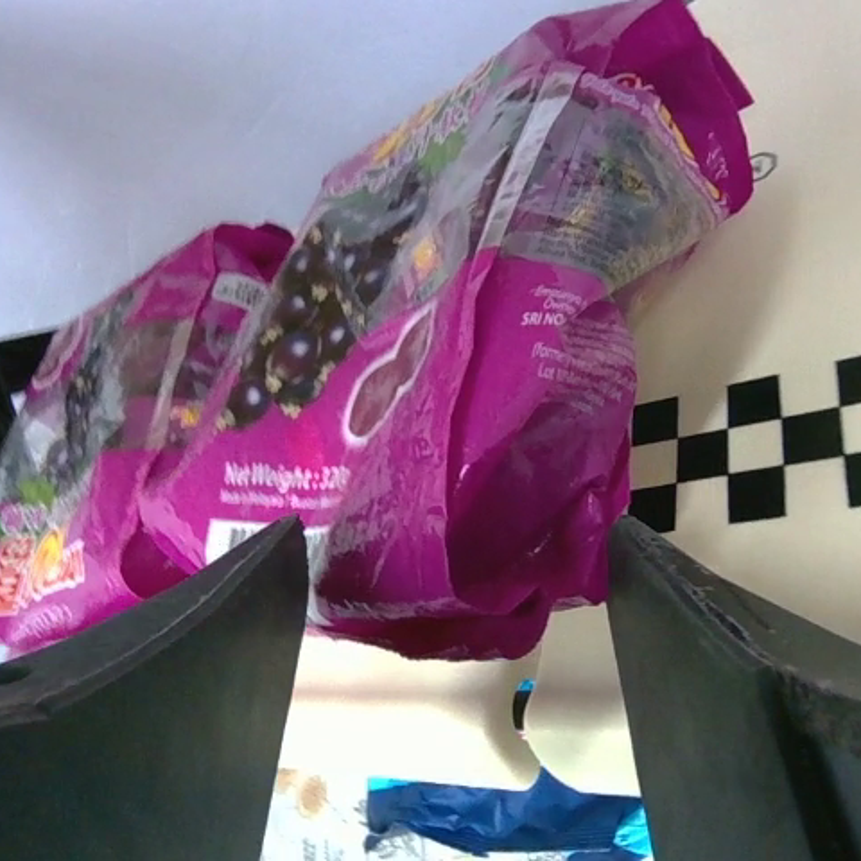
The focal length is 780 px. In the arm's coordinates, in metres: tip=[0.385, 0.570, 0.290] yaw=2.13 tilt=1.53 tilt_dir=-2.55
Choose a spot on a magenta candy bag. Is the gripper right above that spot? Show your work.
Magenta candy bag: at (415, 420)
Spot straight below the gripper: (453, 534)
Offset right in the image ≈ 0.009 m, ignoring height (the point only appears left of the landing spot because of the viewpoint)
Offset up in the image ≈ 0.010 m
Image right, in the arm's axes = (cos(yaw), sin(yaw)) = (cos(2.13), sin(2.13)) = (-0.531, 0.848)
Image up, in the arm's axes = (-sin(yaw), cos(yaw)) = (-0.848, -0.531)
Move = offset right × image right + offset up × image up = 0.009 × (-0.531, 0.848) + 0.010 × (-0.848, -0.531) = (-0.013, 0.002) m
Target = tip + move = (0.385, 0.570) + (-0.013, 0.002) = (0.372, 0.572) m
Length of the move = √((-0.013)² + 0.002²) = 0.013 m
Lined up (within 0.02 m)? 0.013 < 0.02, so yes
